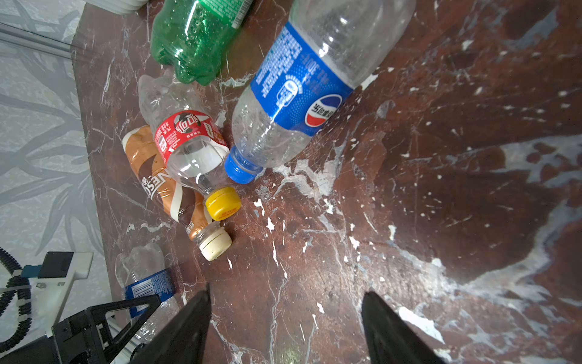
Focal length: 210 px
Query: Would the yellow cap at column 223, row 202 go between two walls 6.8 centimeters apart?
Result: yes
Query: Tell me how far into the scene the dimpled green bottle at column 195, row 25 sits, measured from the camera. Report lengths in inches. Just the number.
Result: 6.7
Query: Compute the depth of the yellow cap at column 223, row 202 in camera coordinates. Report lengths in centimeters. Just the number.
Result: 18.1
